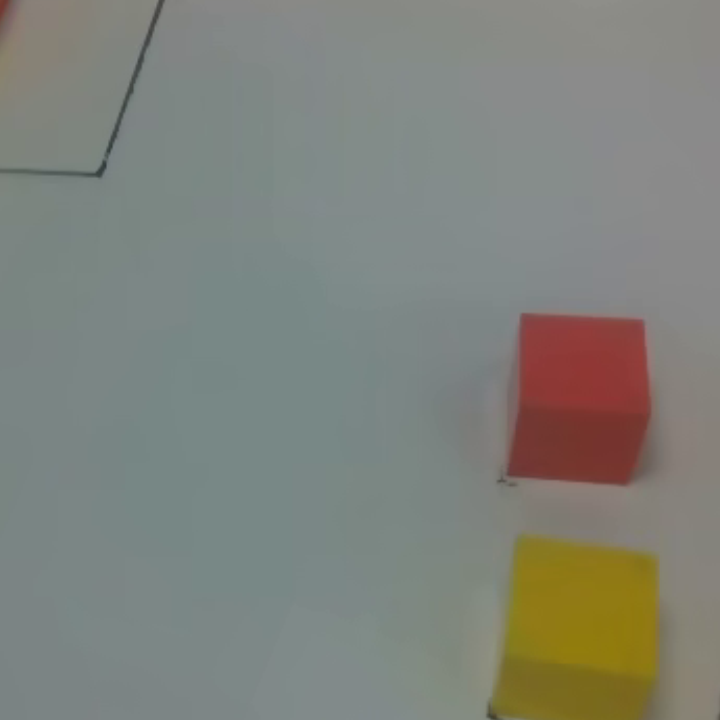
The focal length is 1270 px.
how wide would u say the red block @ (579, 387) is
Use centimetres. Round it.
about 4 centimetres

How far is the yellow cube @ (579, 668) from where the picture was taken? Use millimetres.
about 350 millimetres

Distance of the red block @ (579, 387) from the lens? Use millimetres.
about 408 millimetres

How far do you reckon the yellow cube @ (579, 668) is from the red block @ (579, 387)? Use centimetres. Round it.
about 10 centimetres

